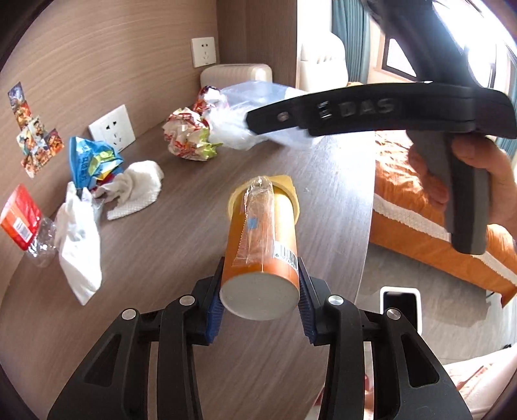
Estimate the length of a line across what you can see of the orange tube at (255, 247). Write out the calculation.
True size: about 3.3 cm
Edge pixels: (227, 247), (296, 247)
Apparent size = 296 - 227 = 69 px
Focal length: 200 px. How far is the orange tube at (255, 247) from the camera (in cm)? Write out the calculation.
Depth = focal length * true size / apparent size = 200 * 3.3 / 69 = 9.6 cm
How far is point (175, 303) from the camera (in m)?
0.073
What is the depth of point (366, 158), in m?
0.265
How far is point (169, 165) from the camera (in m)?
0.258
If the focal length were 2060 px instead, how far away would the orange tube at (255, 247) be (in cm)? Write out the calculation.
Depth = focal length * true size / apparent size = 2060 * 3.3 / 69 = 98.5 cm
